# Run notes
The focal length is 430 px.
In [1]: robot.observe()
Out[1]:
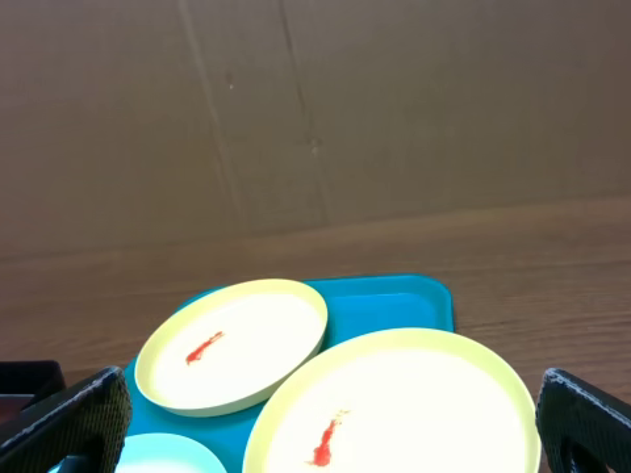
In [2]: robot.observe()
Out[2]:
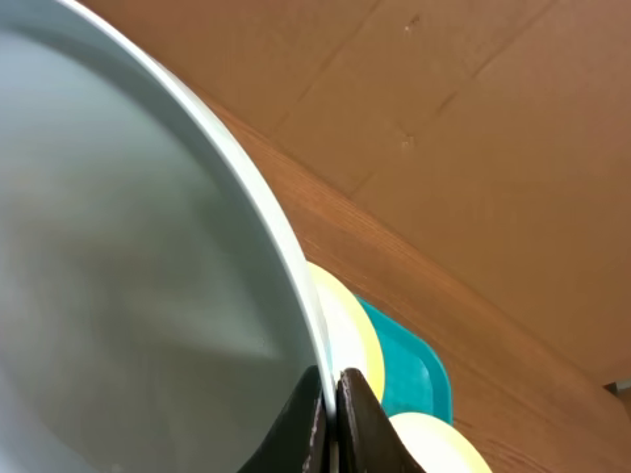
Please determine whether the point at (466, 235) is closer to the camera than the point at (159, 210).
No
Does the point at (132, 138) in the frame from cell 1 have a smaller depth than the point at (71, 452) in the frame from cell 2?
No
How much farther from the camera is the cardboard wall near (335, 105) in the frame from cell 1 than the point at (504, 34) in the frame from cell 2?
108 mm
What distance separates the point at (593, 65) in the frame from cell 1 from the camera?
Approximately 482 mm
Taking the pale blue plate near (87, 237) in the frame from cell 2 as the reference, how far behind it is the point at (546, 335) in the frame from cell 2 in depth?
Approximately 640 mm
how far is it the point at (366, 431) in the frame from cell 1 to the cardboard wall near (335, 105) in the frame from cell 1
Approximately 421 mm
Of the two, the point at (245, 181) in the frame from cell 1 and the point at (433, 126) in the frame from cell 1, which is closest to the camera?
The point at (433, 126) in the frame from cell 1
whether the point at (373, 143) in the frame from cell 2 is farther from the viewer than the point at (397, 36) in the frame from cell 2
Yes
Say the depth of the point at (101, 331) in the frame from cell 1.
Approximately 521 mm
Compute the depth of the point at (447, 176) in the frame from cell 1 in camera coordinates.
Approximately 578 mm
